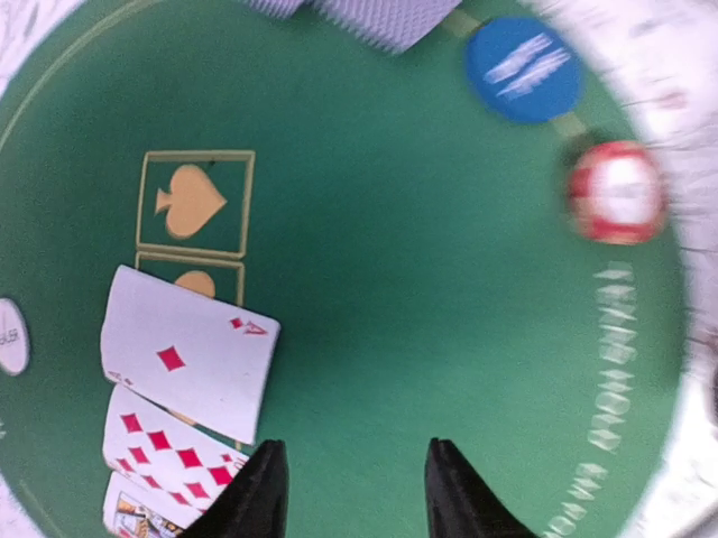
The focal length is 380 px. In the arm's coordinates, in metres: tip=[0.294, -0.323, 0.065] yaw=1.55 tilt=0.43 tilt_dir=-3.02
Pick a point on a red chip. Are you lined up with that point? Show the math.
Red chip: pixel (619, 204)
Going straight down, the gripper lands at: (366, 388)
Offset right in the picture ≈ 0.100 m
Offset up in the picture ≈ 0.074 m
Picture right, in the arm's axes = (cos(yaw), sin(yaw)) = (cos(1.55), sin(1.55)) = (0.021, 1.000)
Picture up, in the arm's axes = (-sin(yaw), cos(yaw)) = (-1.000, 0.021)
Move = offset right × picture right + offset up × picture up = 0.100 × (0.021, 1.000) + 0.074 × (-1.000, 0.021) = (-0.072, 0.102) m
Goal = tip + move = (0.294, -0.323) + (-0.072, 0.102) = (0.222, -0.221) m
Length of the move = √((-0.072)² + 0.102²) = 0.125 m
Lined up (within 0.02 m)? 0.125 ≥ 0.02, so no
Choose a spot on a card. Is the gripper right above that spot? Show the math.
Card: pixel (191, 352)
Going straight down, the gripper lands at: (366, 388)
Offset right in the picture ≈ -0.075 m
Offset up in the picture ≈ 0.013 m
Picture right, in the arm's axes = (cos(yaw), sin(yaw)) = (cos(1.55), sin(1.55)) = (0.021, 1.000)
Picture up, in the arm's axes = (-sin(yaw), cos(yaw)) = (-1.000, 0.021)
Move = offset right × picture right + offset up × picture up = -0.075 × (0.021, 1.000) + 0.013 × (-1.000, 0.021) = (-0.015, -0.075) m
Goal = tip + move = (0.294, -0.323) + (-0.015, -0.075) = (0.279, -0.398) m
Length of the move = √((-0.015)² + (-0.075)²) = 0.076 m
Lined up (within 0.02 m)? 0.076 ≥ 0.02, so no
